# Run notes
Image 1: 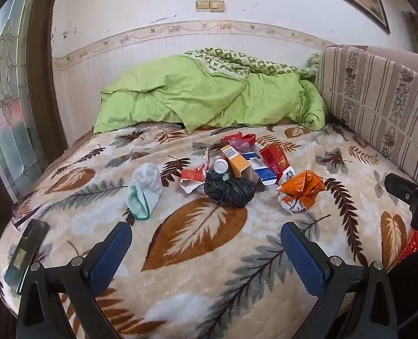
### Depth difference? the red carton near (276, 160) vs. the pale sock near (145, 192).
0.053 m.

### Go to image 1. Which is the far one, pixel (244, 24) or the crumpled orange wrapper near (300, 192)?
Pixel (244, 24).

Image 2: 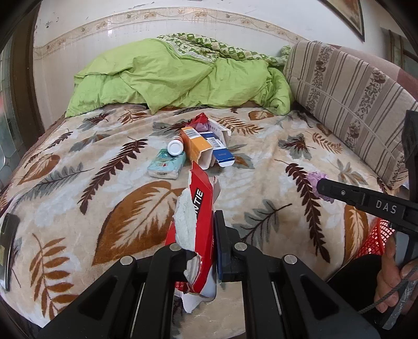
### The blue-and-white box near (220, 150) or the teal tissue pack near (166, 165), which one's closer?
The teal tissue pack.

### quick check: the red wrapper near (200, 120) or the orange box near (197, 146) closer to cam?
The orange box.

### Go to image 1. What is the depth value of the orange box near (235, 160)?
0.340 m.

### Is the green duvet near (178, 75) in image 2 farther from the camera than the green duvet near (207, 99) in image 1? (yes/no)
No.

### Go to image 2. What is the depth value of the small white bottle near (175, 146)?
0.290 m.

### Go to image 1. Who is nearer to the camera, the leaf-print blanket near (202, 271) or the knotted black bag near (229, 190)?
The leaf-print blanket.

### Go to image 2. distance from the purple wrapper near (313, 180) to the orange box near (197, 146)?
0.247 m.

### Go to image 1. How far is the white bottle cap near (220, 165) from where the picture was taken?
0.344 m.

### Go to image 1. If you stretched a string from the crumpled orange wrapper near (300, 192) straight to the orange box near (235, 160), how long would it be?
0.143 m.

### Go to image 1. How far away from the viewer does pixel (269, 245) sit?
0.206 m.

